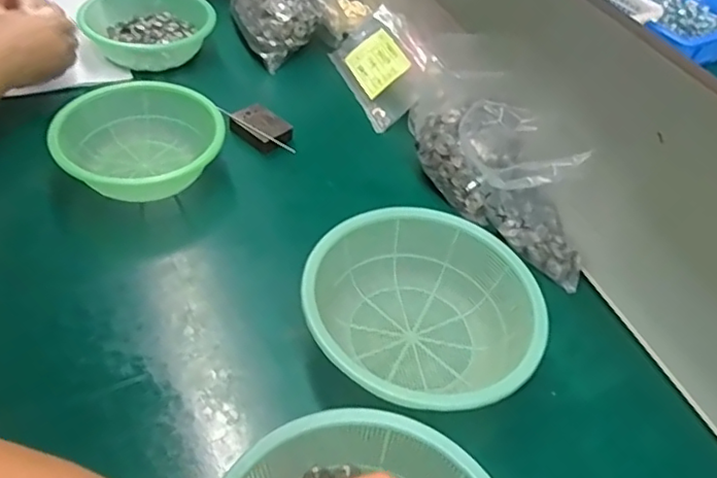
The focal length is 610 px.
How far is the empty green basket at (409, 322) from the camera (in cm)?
50.0
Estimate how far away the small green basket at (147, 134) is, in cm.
62.8
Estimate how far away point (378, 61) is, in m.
0.76
